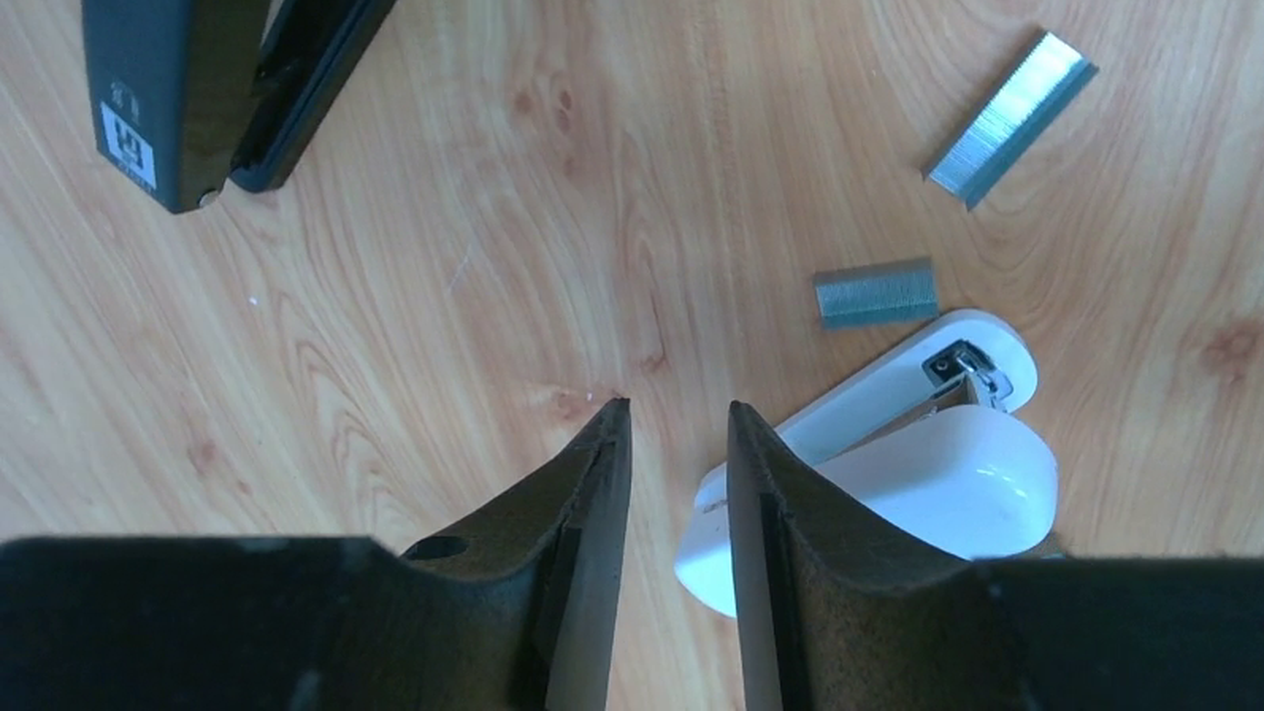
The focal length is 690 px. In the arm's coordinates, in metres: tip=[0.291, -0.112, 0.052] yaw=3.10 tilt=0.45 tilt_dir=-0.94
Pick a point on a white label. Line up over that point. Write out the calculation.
White label: pixel (127, 146)
Going straight down, the gripper lands at: (726, 319)
Error right in the picture ≈ -0.136 m
Error up in the picture ≈ 0.046 m
Picture right, in the arm's axes = (cos(yaw), sin(yaw)) = (cos(3.10), sin(3.10)) = (-0.999, 0.042)
Picture up, in the arm's axes = (-sin(yaw), cos(yaw)) = (-0.042, -0.999)
Move = error right × picture right + error up × picture up = -0.136 × (-0.999, 0.042) + 0.046 × (-0.042, -0.999) = (0.134, -0.052) m
Goal = tip + move = (0.291, -0.112) + (0.134, -0.052) = (0.425, -0.164) m
Length of the move = √(0.134² + (-0.052)²) = 0.144 m
Lined up before moving (within 0.02 m)? 0.144 ≥ 0.02, so no
